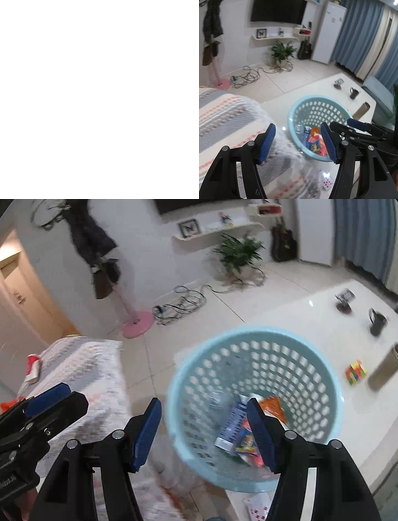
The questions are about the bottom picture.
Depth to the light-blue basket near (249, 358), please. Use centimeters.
~33.4 centimeters.
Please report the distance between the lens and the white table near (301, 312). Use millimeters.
~597 millimeters.
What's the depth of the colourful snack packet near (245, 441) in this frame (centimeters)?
~30.4 centimeters.
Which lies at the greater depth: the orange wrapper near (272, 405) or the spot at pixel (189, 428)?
The orange wrapper near (272, 405).
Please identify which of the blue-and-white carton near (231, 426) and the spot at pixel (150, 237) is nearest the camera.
The blue-and-white carton near (231, 426).
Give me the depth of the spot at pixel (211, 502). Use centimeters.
~59.7 centimeters.
